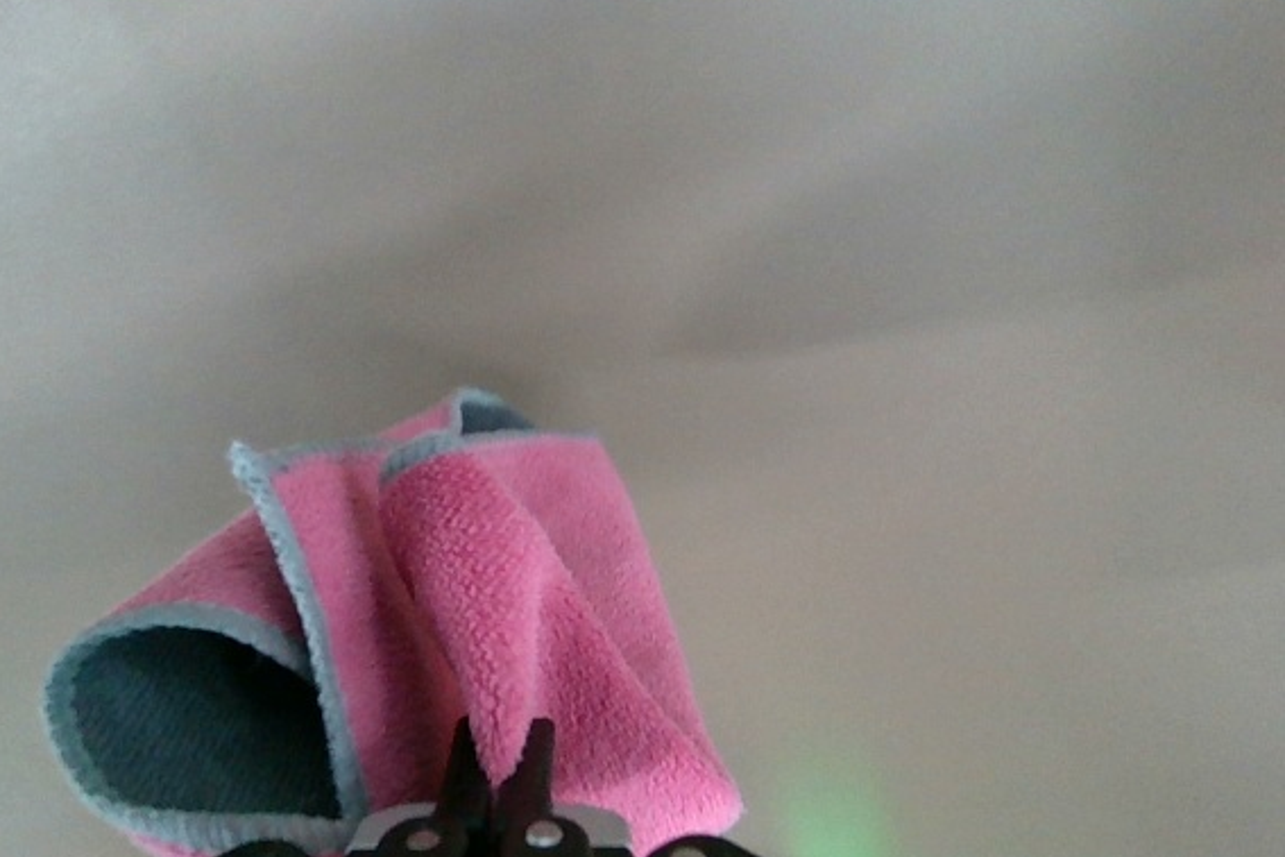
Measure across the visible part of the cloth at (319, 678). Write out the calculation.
True size ~ 14.3 cm
Endpoints: (52, 743), (660, 596)
Size in pixels = sqrt((660 - 52)**2 + (743 - 596)**2) = 626 px
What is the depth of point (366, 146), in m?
0.36
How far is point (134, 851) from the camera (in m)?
0.66
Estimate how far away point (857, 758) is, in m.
0.54
